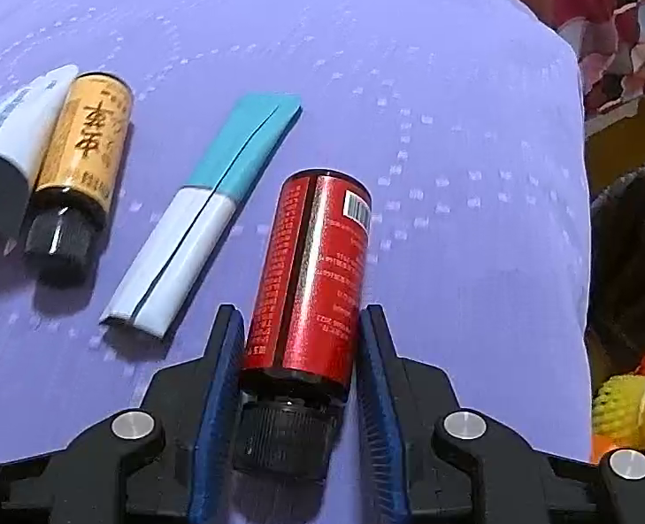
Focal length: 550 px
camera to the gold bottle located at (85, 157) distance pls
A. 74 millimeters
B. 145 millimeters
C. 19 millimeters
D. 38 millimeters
B
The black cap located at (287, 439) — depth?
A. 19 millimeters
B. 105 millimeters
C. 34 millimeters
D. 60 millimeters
B
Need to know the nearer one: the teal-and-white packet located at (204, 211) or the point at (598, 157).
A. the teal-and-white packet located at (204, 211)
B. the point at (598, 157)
A
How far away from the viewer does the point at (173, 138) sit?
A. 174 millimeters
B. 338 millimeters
A
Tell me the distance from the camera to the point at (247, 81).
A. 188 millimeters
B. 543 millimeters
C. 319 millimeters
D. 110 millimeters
A
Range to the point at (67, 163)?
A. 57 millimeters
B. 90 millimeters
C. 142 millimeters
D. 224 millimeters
C
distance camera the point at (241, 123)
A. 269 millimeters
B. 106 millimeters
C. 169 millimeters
C
